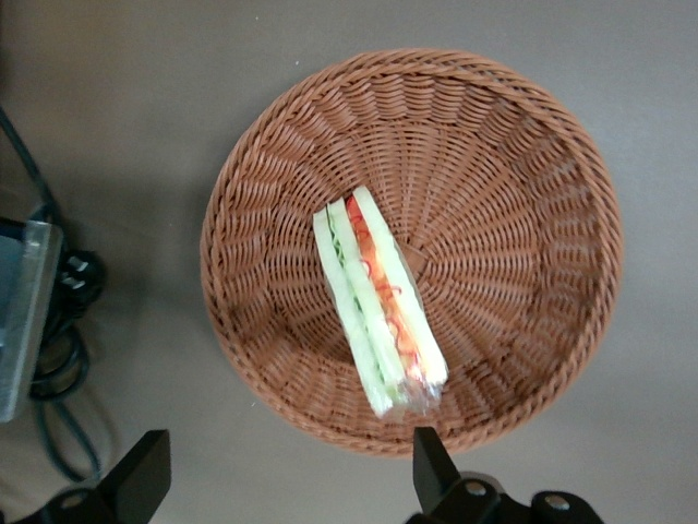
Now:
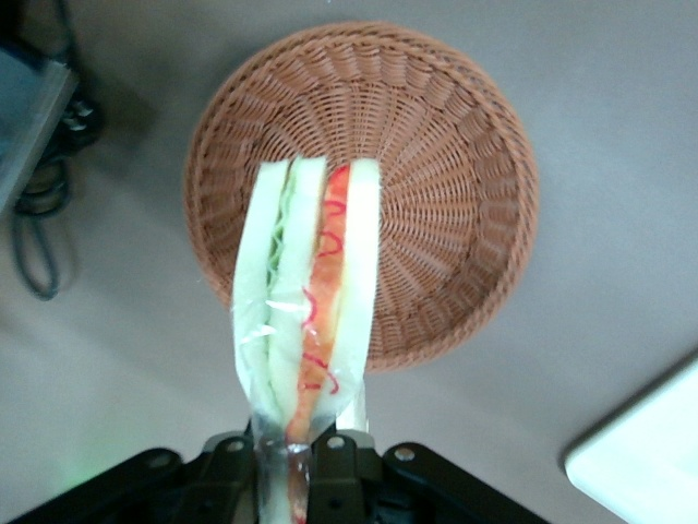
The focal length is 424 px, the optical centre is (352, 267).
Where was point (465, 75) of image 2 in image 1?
[473, 72]
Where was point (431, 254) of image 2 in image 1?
[501, 281]
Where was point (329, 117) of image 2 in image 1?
[339, 175]
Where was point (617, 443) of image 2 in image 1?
out of view
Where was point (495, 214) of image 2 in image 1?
[559, 208]
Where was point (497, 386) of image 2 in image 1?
[634, 405]
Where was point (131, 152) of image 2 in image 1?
[140, 291]
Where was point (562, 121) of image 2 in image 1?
[586, 87]
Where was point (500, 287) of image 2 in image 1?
[602, 286]
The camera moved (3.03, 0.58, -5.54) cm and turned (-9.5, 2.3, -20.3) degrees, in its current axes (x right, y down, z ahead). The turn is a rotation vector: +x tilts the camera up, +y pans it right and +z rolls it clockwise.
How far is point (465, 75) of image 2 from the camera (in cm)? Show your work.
Same point in image 1: (473, 72)
Lens distortion: small
With the camera's turn undone = (473, 72) rotated by (9.5, -2.3, 20.3) degrees = (542, 42)
Shift in x = 542 − 465 = 77 px
Pixels from centre = 542 − 352 = 190 px
Depth = (focal length × move right − pixels from centre × move ahead) ÷ shift = (424 × 3.03 − 190 × (-5.54)) ÷ 77 = (1284.72 − (-1052.6)) ÷ 77 = 2337.32 ÷ 77 = 30.4 cm
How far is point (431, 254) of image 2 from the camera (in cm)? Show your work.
Same point in image 1: (501, 281)
Lens distortion: small
With the camera's turn undone = (501, 281) rotated by (9.5, -2.3, 20.3) degrees = (481, 260)
Shift in x = 481 − 431 = 50 px
Pixels from centre = 481 − 352 = 129 px
Depth = (focal length × move right − pixels from centre × move ahead) ÷ shift = (424 × 3.03 − 129 × (-5.54)) ÷ 50 = (1284.72 − (-714.66)) ÷ 50 = 1999.38 ÷ 50 = 40.0 cm
